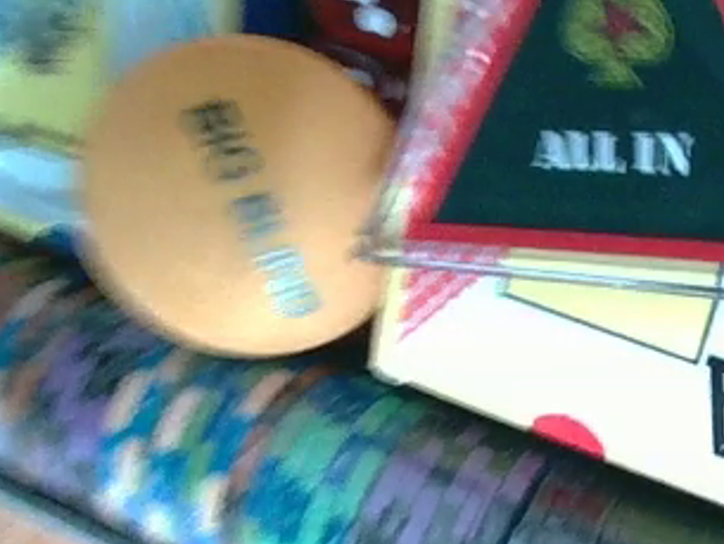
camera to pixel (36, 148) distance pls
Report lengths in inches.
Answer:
It's 6.4 in away.
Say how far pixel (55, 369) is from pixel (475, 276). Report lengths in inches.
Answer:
Roughly 3.0 in.
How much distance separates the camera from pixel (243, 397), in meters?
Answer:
Maybe 0.150 m.
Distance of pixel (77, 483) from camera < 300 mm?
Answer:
yes
